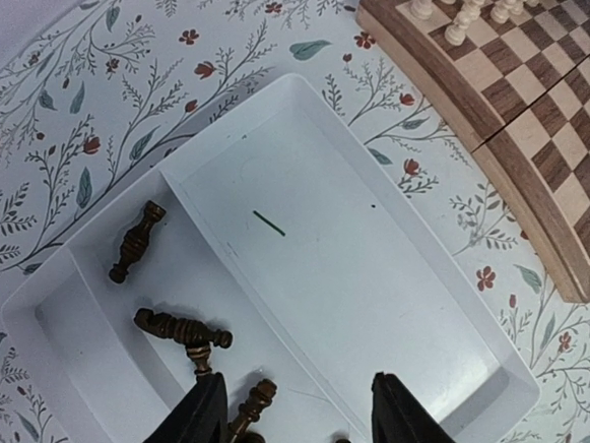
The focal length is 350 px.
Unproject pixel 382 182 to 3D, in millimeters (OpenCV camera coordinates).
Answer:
(51, -23, 199)

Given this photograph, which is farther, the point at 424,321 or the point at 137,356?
the point at 424,321

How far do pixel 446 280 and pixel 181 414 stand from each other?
182 millimetres

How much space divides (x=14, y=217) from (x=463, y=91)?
0.362 meters

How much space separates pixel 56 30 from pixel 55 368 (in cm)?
31.2

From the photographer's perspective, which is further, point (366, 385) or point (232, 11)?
point (232, 11)

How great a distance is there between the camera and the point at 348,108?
0.234m

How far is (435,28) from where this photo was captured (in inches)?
8.57

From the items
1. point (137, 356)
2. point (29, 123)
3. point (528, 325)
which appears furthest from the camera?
point (29, 123)

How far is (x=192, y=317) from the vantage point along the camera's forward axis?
20.9 centimetres

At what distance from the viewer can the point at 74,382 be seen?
20.2cm

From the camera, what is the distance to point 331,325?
208 mm

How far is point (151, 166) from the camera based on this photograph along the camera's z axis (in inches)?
9.03

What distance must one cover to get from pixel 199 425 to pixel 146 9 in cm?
32.3

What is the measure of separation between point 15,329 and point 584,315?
0.429m

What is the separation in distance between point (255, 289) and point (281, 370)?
54mm

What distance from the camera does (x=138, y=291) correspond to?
8.32 inches

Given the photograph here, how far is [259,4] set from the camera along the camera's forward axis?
0.252 m

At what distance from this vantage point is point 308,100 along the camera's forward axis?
0.212 metres

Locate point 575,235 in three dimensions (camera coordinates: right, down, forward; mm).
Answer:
(199, 11, 191)

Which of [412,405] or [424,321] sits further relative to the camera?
[424,321]

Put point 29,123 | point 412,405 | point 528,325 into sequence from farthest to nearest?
point 29,123 > point 528,325 > point 412,405

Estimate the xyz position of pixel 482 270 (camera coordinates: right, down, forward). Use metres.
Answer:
(0.129, 0.034, 0.213)
